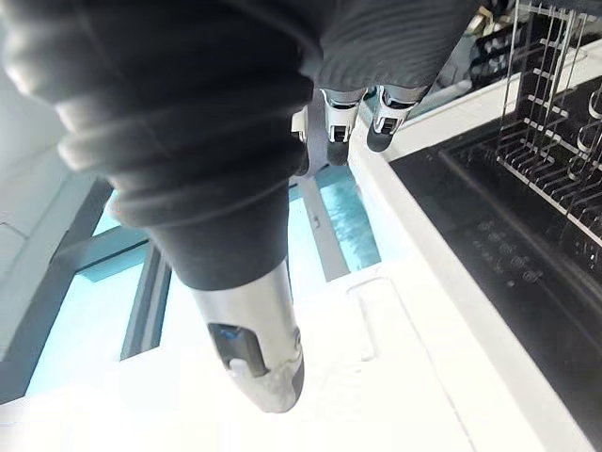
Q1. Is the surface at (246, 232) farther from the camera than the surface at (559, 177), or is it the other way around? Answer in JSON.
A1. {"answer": "surface at (559, 177)"}

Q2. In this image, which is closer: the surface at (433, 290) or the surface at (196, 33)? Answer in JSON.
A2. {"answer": "surface at (196, 33)"}

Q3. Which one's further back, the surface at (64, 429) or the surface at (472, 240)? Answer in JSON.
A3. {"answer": "surface at (64, 429)"}

